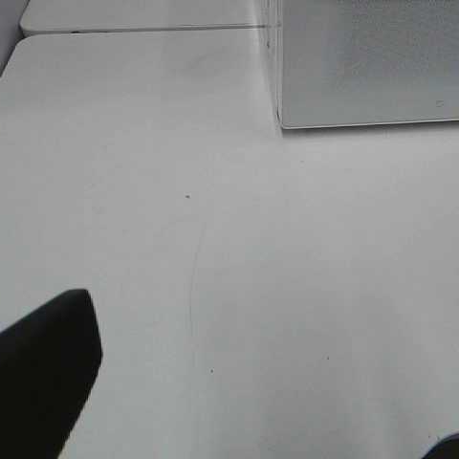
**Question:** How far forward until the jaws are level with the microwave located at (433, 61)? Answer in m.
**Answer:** The microwave located at (433, 61): 0.402 m.

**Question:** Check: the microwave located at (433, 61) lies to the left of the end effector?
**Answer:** No

